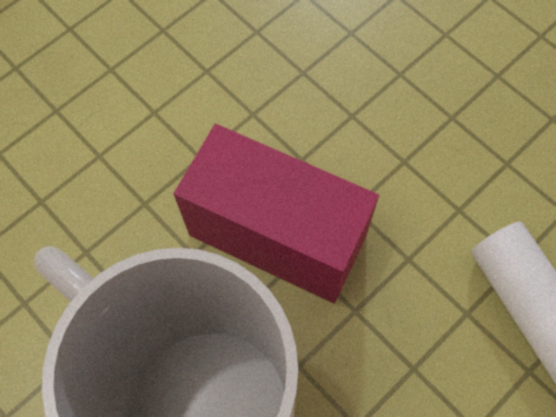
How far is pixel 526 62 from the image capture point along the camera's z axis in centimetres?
34.9

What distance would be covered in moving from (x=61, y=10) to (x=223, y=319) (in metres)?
0.198

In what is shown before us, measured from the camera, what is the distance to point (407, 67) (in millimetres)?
349

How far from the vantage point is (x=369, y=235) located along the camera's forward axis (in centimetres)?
31.6

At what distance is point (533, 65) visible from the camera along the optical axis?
349 mm

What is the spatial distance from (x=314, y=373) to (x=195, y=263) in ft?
0.366

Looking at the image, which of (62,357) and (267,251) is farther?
(267,251)

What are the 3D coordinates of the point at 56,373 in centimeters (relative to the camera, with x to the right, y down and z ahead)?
(-6.0, 4.5, 19.1)

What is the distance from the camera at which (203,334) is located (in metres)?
0.296

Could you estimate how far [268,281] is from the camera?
0.308 meters

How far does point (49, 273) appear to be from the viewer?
215 millimetres

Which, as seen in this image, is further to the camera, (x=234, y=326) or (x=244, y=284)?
(x=234, y=326)

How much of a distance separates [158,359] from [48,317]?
0.175 feet

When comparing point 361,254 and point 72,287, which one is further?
point 361,254

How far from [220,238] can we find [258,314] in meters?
0.078

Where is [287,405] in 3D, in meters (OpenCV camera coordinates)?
(0.002, 0.052, 0.184)

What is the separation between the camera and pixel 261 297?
0.197 metres
